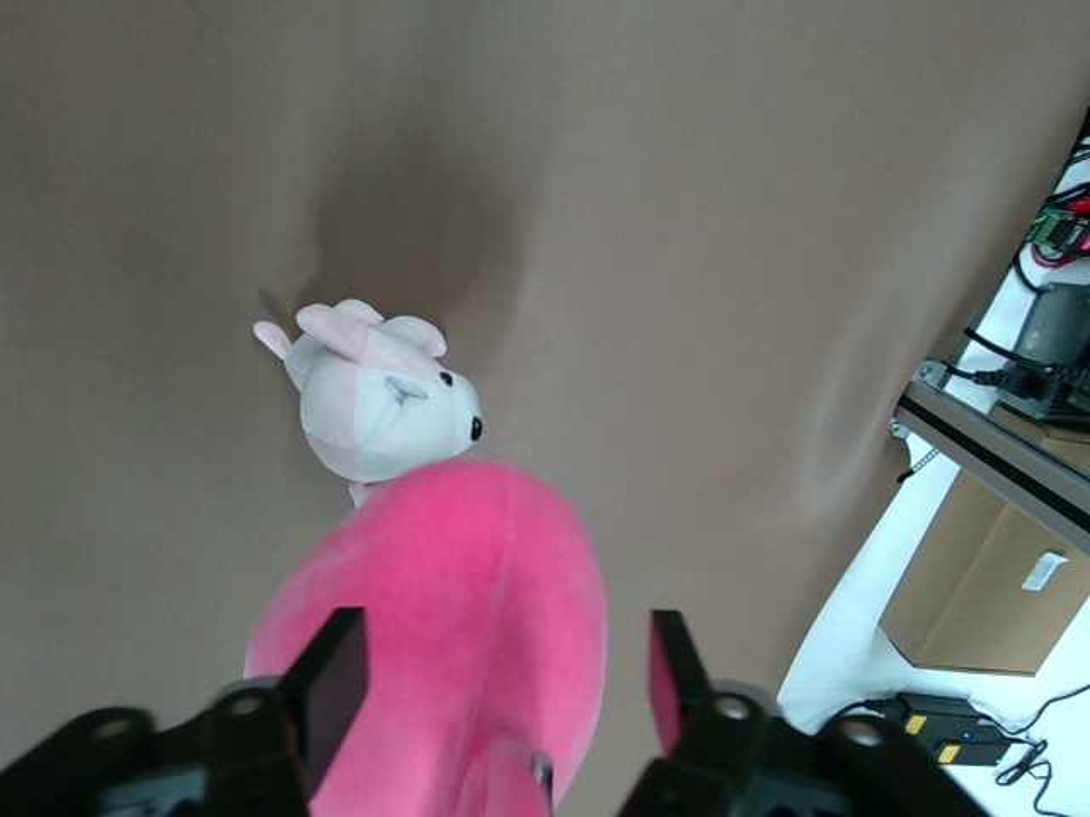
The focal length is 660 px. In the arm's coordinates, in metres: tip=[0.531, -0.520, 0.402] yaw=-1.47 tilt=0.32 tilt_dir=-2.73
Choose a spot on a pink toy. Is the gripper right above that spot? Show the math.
Pink toy: at (470, 565)
Going straight down, the gripper lands at: (508, 661)
Gap right in the picture ≈ -0.009 m
Gap up in the picture ≈ 0.015 m
Picture right, in the arm's axes = (cos(yaw), sin(yaw)) = (cos(-1.47), sin(-1.47)) = (0.101, -0.995)
Picture up, in the arm's axes = (-sin(yaw), cos(yaw)) = (0.995, 0.101)
Move = gap right × picture right + gap up × picture up = -0.009 × (0.101, -0.995) + 0.015 × (0.995, 0.101) = (0.014, 0.010) m
Goal = tip + move = (0.531, -0.520) + (0.014, 0.010) = (0.545, -0.510) m
Distance to move = √(0.014² + 0.010²) = 0.017 m
Lined up (within 0.02 m)? 0.017 < 0.02, so yes
